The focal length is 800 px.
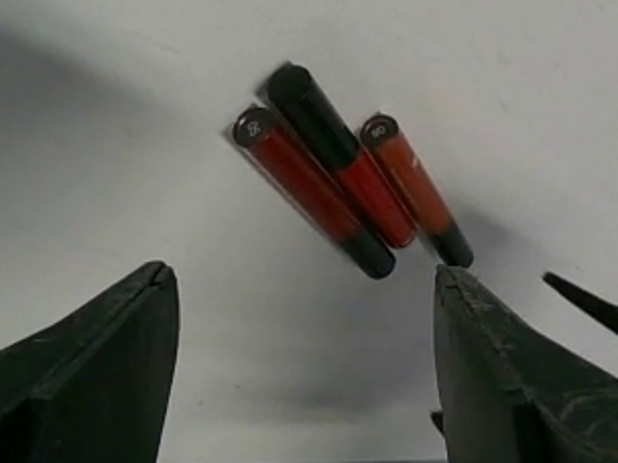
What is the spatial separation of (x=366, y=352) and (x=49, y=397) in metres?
0.285

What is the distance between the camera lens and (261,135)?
223mm

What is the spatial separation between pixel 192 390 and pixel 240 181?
99 millimetres

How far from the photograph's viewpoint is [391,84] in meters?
0.250

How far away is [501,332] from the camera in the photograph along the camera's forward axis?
106 millimetres

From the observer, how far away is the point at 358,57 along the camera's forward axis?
0.235 meters

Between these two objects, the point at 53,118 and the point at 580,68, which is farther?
the point at 580,68

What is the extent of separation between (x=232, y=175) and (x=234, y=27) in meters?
0.050

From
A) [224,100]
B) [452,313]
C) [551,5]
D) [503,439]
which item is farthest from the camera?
[551,5]

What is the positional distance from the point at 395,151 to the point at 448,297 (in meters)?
0.140

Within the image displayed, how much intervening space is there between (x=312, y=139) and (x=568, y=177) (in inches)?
6.88

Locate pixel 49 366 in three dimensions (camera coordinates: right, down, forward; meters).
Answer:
(-0.030, 0.016, 0.095)

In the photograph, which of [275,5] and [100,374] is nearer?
[100,374]

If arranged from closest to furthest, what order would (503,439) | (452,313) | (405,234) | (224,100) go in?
(503,439)
(452,313)
(224,100)
(405,234)

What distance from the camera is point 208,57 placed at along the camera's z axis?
0.204 m

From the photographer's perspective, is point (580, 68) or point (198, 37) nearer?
point (198, 37)

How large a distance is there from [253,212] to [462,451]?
0.153m

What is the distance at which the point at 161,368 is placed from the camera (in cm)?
13.5

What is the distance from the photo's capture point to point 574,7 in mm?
277

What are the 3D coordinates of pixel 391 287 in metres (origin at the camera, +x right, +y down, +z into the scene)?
(0.035, 0.023, 0.336)

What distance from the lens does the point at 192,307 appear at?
0.270m

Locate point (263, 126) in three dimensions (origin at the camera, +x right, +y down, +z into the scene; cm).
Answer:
(-1.3, -2.9, 22.3)

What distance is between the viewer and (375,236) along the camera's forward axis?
0.284m
